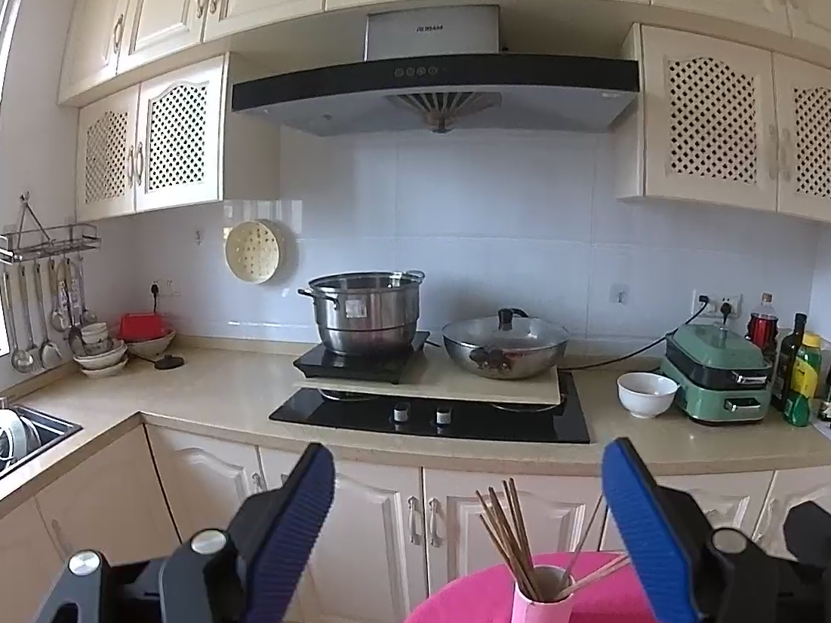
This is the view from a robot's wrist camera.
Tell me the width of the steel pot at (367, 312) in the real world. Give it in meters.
About 0.266 meters
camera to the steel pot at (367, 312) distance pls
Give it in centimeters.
About 109.8 centimeters
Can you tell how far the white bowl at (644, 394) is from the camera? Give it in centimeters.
About 103.0 centimeters
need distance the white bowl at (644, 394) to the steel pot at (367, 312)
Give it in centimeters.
About 68.4 centimeters
